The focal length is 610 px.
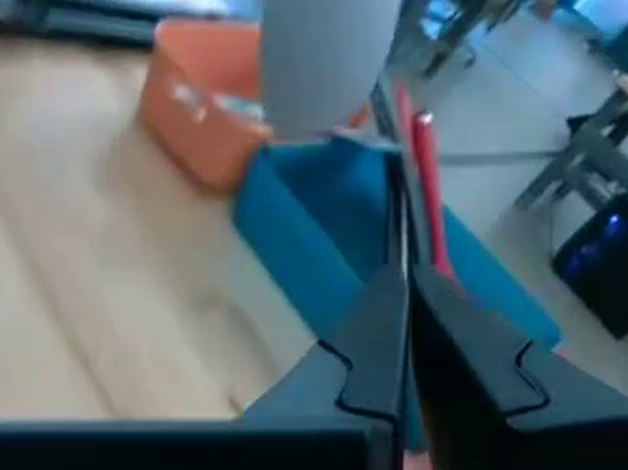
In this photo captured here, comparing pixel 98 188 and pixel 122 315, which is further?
pixel 98 188

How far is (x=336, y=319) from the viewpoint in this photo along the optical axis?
0.438m

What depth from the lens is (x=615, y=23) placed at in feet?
12.647

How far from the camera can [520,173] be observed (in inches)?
139.05

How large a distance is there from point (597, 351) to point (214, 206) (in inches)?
95.10

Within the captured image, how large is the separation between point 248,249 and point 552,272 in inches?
102.23

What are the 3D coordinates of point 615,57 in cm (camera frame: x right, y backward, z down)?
(207.1, -395.9, -121.9)

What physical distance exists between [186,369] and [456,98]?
12.595 ft

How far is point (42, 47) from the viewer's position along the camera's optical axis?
0.536m

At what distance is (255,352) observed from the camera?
42.0cm

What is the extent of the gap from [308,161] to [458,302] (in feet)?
1.517

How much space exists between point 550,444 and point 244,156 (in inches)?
17.78

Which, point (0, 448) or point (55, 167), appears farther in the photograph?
point (55, 167)

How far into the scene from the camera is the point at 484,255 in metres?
0.547

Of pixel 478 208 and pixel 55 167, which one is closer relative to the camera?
pixel 55 167

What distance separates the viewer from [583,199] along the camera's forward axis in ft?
10.181

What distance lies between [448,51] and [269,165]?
372.3 centimetres

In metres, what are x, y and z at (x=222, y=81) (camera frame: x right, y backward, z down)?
(-0.091, -0.610, -0.154)

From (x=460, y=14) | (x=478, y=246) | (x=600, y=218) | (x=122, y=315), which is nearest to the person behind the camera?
(x=122, y=315)

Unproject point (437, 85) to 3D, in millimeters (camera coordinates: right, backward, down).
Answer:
(820, -3938, -992)

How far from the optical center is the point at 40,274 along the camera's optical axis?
37.7 cm

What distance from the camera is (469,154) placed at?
132.21 inches

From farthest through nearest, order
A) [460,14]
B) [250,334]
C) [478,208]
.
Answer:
[460,14] > [478,208] > [250,334]
